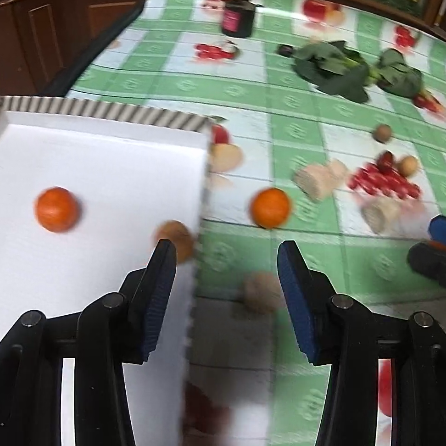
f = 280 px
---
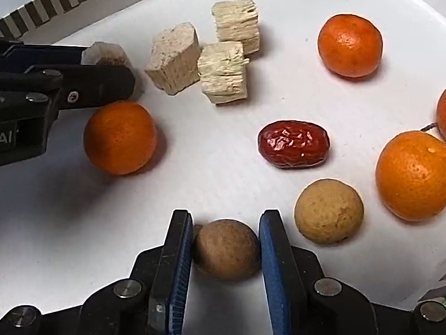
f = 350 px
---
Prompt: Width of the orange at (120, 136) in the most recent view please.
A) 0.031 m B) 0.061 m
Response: A) 0.031 m

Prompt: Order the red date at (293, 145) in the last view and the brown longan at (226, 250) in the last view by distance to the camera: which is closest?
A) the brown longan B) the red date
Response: A) the brown longan

